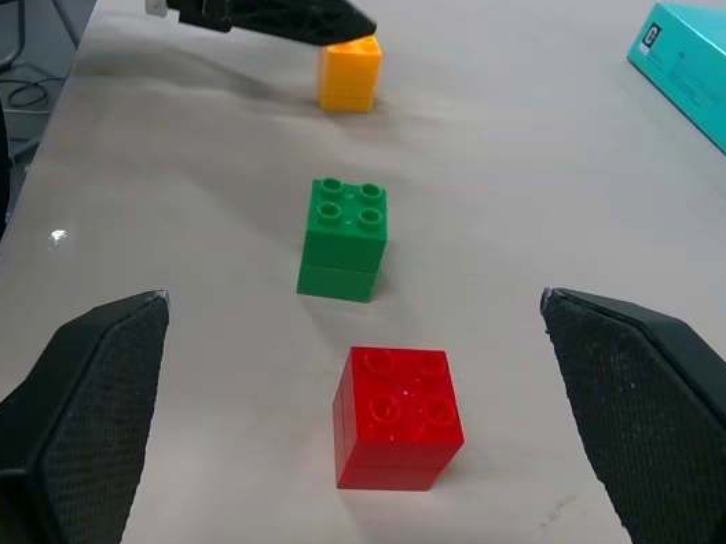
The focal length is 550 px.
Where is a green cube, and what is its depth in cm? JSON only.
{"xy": [345, 236], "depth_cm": 20.6}
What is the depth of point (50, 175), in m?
0.25
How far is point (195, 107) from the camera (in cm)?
30.3
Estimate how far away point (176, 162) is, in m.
0.27
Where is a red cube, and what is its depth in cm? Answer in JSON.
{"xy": [398, 415], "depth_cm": 15.2}
